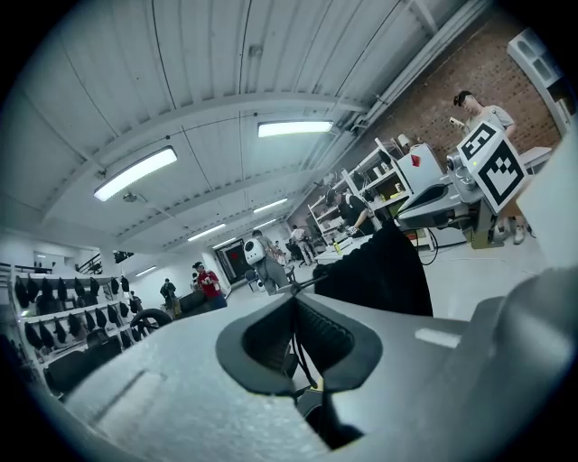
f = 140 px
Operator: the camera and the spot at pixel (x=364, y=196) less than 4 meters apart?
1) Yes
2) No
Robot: 1)
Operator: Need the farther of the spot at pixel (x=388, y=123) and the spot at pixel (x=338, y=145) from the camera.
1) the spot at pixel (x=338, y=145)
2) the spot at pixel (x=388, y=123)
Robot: 1)
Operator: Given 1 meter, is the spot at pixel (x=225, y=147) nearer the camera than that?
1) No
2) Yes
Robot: 1)
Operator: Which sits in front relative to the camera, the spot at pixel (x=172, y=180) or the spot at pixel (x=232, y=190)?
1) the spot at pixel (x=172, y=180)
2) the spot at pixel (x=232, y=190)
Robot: 1)
